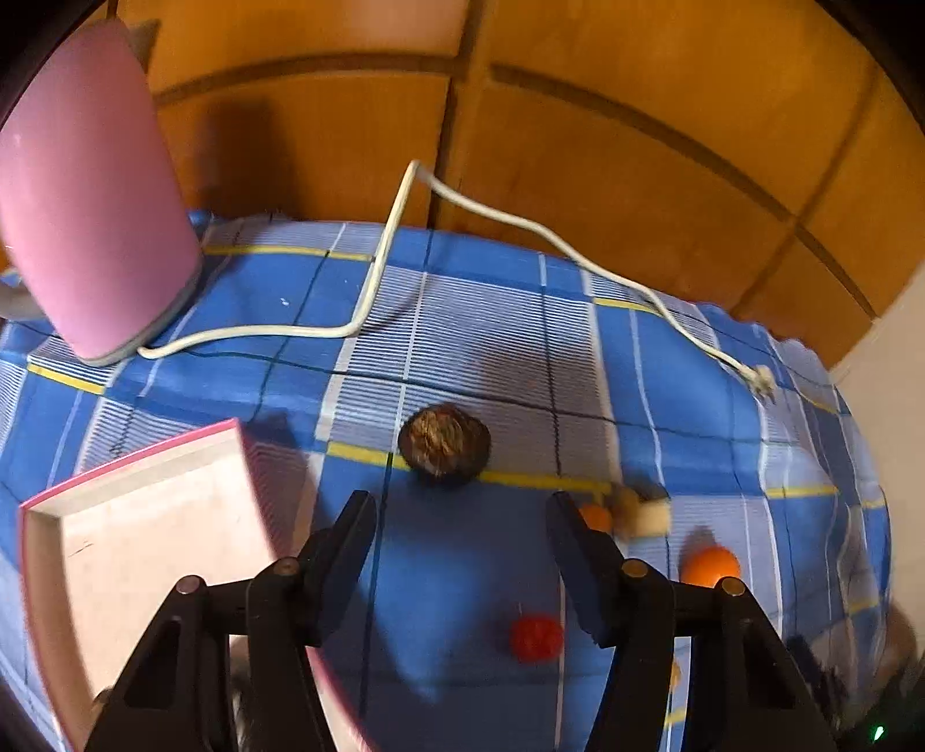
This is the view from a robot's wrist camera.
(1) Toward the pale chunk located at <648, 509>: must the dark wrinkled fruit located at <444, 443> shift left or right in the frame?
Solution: Right
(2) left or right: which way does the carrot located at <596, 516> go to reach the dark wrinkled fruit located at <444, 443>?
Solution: Left
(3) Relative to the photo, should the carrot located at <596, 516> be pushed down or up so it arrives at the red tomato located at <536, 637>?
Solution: Down
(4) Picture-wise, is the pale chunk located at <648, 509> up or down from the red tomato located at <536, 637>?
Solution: Up
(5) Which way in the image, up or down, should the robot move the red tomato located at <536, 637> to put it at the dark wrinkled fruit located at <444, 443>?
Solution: Up
